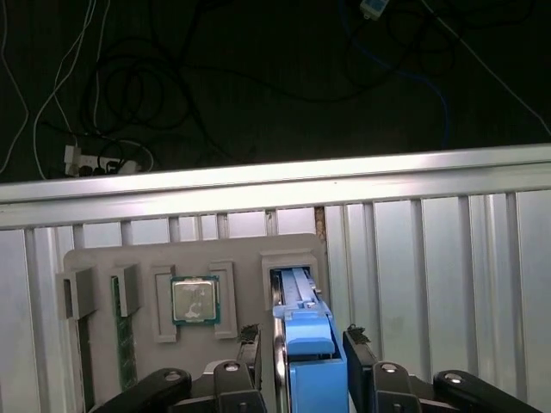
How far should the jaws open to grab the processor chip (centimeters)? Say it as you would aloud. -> four centimetres
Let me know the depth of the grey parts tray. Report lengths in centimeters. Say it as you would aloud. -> twenty-seven centimetres
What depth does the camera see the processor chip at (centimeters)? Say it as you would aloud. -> twenty-five centimetres
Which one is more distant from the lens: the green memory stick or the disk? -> the green memory stick
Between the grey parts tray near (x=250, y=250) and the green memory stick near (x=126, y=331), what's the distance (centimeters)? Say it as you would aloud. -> eleven centimetres
